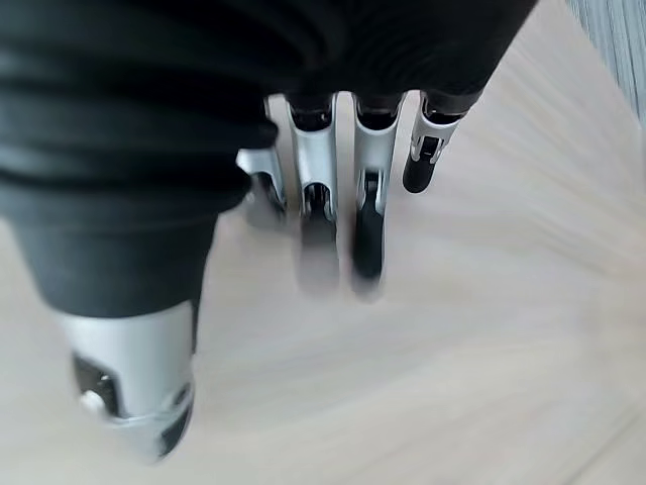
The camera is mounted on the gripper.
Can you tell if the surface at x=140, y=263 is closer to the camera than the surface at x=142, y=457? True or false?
true

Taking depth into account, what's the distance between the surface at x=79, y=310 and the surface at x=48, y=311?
about 10.4 centimetres

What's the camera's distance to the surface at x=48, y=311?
about 13.9 centimetres

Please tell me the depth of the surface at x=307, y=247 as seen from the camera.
about 18.8 centimetres

